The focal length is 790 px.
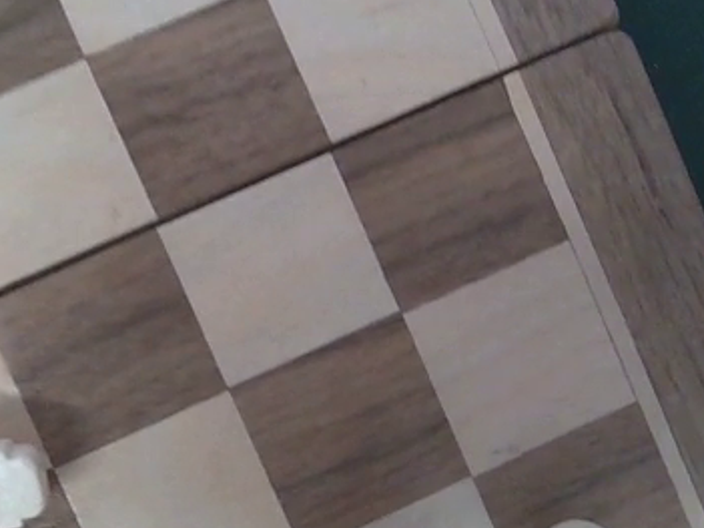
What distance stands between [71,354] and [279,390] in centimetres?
3.4

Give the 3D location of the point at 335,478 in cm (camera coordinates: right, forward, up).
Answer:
(-0.3, 12.6, -3.5)

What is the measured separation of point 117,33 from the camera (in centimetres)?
12.5

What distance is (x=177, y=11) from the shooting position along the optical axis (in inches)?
5.00

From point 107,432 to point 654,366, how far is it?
91 mm

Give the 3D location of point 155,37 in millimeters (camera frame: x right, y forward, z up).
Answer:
(-32, 126, 36)

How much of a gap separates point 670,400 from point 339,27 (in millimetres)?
83

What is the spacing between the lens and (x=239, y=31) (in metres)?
0.128

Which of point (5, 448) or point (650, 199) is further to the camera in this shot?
point (650, 199)

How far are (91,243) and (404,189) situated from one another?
5.1 centimetres

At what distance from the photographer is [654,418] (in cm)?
13.5

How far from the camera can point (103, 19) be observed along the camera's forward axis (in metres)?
0.125

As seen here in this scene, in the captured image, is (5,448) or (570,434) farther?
(570,434)

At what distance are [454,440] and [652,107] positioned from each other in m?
0.065

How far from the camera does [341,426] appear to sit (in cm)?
12.6

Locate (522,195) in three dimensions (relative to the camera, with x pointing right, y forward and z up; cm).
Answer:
(2.8, 13.4, 1.1)

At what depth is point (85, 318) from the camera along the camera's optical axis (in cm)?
12.1

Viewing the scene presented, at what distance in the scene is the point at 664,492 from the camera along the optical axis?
13.5cm

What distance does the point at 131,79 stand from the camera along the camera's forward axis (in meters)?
0.125
